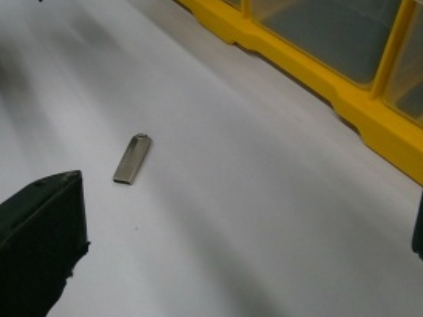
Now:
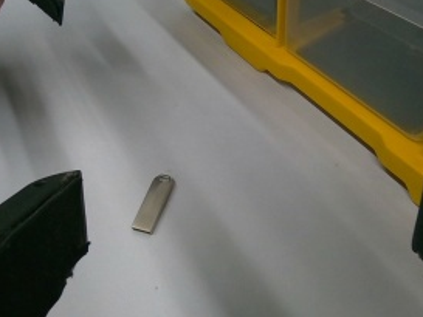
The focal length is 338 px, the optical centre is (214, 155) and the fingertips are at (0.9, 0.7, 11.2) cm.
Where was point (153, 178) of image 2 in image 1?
[131, 137]
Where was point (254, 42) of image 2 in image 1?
[222, 16]
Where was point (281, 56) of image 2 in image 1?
[246, 26]
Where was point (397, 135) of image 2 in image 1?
[348, 85]
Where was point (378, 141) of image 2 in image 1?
[333, 93]
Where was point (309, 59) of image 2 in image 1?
[272, 28]
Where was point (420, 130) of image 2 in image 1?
[369, 79]
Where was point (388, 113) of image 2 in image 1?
[339, 67]
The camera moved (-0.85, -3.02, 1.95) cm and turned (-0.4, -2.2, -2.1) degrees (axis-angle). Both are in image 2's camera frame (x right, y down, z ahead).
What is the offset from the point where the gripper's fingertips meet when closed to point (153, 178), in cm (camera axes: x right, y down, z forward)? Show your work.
Match in image 1: (131, 137)
Lens distortion: small
With the camera's turn undone = (131, 137) rotated by (0.4, 2.2, 2.1) degrees = (145, 132)
Disparity in y = 132 − 178 = -46 px
Pixels from centre = 132 − 155 = -23 px
Depth = (focal length × move down − pixels from centre × move ahead) ÷ disparity = (338 × (-3.02) − (-23) × 1.95) ÷ (-46) = (-1020.76 − (-44.85)) ÷ (-46) = -975.91 ÷ (-46) = 21.2 cm
Right of the camera = (x − centre x) × depth ÷ focal length = (153 − 214) × 21.2 ÷ 338 = -3.8 cm
Down from the camera = (y − centre y) × depth ÷ focal length = (178 − 155) × 21.2 ÷ 338 = 1.4 cm
Offset = (right, down, depth) − fingertips = (-3.8, 1.4, 21.2) − (0.9, 0.7, 11.2) = (-4.7, 0.7, 10.0) cm
Between the fingers? no
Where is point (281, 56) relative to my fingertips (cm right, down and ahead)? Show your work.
Match in image 1: (246, 26)
Lens distortion: small
With the camera's turn undone = (246, 26) rotated by (0.4, 2.2, 2.1) degrees = (264, 24)
Disparity in y = 24 − 56 = -32 px
Pixels from centre = 24 − 155 = -131 px
Depth = (focal length × move down − pixels from centre × move ahead) ÷ disparity = (338 × (-3.02) − (-131) × 1.95) ÷ (-32) = (-1020.76 − (-255.45)) ÷ (-32) = -765.31 ÷ (-32) = 23.9 cm
Right of the camera = (x − centre x) × depth ÷ focal length = (281 − 214) × 23.9 ÷ 338 = 4.7 cm
Down from the camera = (y − centre y) × depth ÷ focal length = (56 − 155) × 23.9 ÷ 338 = -7.0 cm
Offset = (right, down, depth) − fingertips = (4.7, -7.0, 23.9) − (0.9, 0.7, 11.2) = (3.8, -7.7, 12.7) cm
Between the fingers? no
